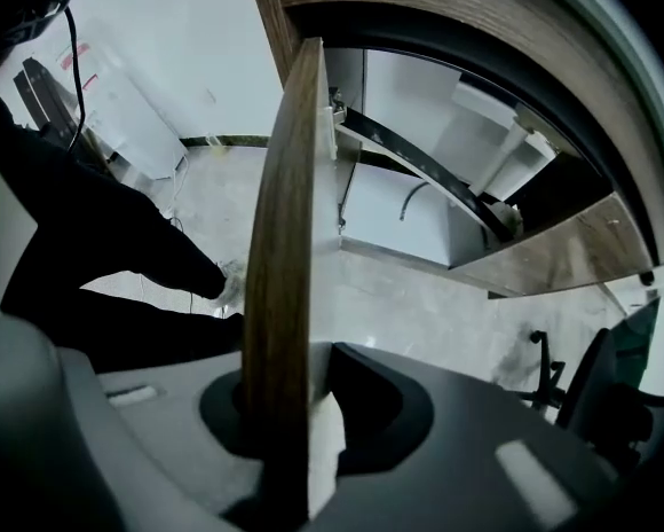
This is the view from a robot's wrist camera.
Give the depth of the door near (285, 249) relative to the camera. Answer in cm.
Answer: 5.7 centimeters
In terms of distance to the camera, which is greater: the surface at (477, 292) or the surface at (188, 232)?
Answer: the surface at (188, 232)
What is the Euclidean distance between the surface at (348, 297) and the door near (285, 249)? Answer in cm.
Answer: 62.0 centimeters
